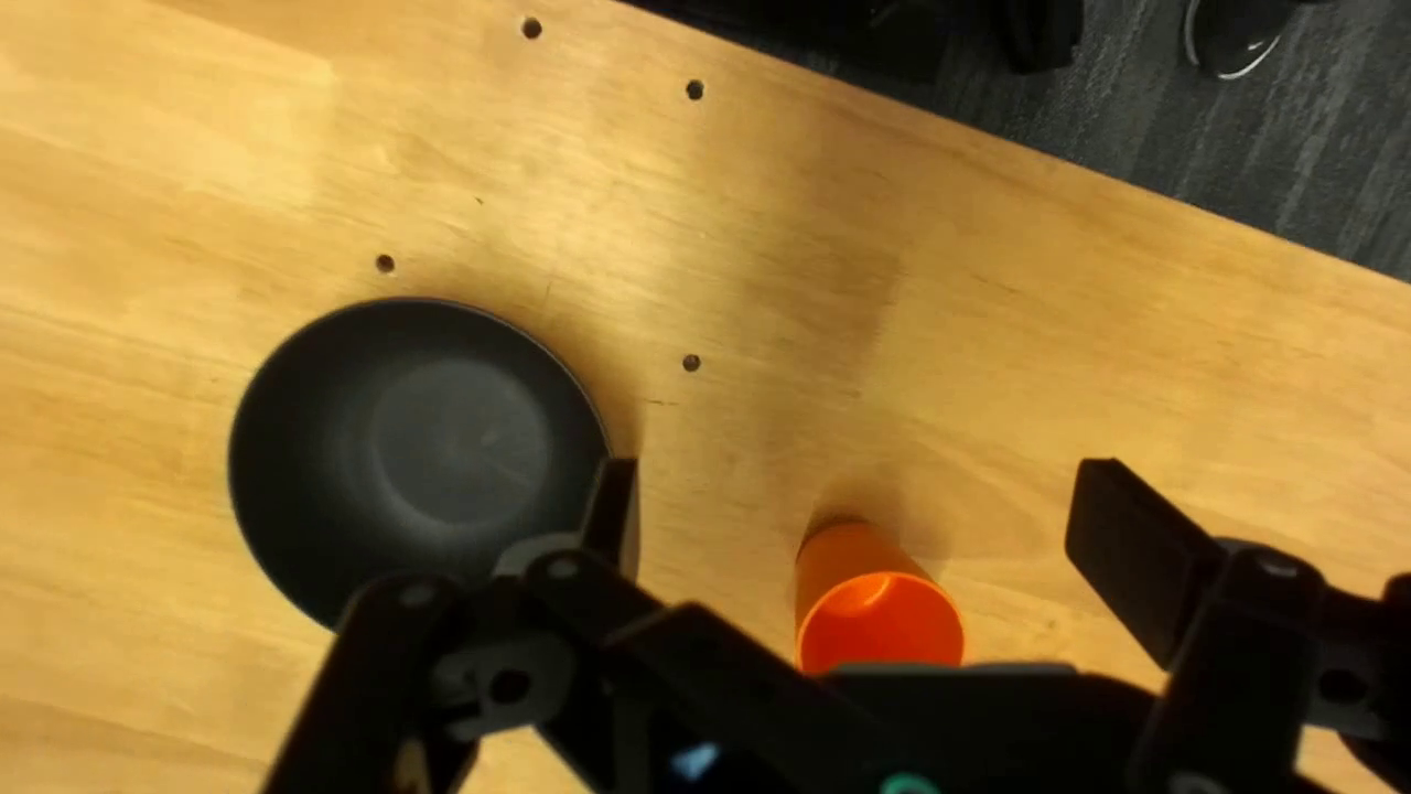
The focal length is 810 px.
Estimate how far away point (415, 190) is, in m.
0.402
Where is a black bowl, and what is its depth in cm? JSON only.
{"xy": [419, 439], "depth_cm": 42.8}
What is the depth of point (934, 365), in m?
0.424
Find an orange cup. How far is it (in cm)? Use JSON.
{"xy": [874, 613], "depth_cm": 42.5}
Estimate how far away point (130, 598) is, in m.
0.456
